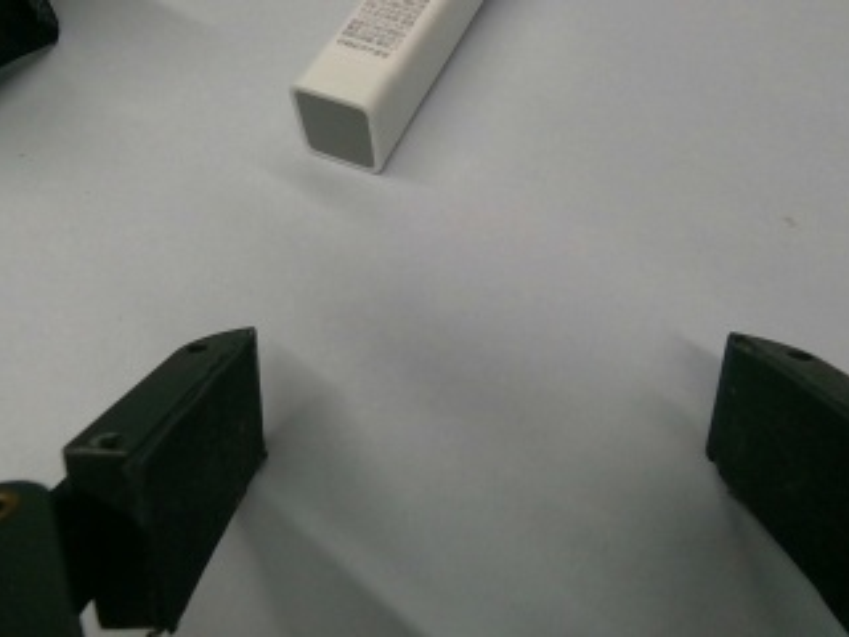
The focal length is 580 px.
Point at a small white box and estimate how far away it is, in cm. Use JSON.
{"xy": [386, 70], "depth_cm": 11.8}
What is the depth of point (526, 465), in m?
0.099
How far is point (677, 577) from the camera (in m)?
0.090
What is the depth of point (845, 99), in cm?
14.1
